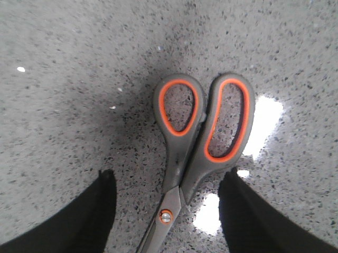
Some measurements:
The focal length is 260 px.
| the scissors at (203, 124) camera distance | 201 millimeters. |
| end effector lateral offset to the scissors at (203, 124) | Right: 28 millimeters. |
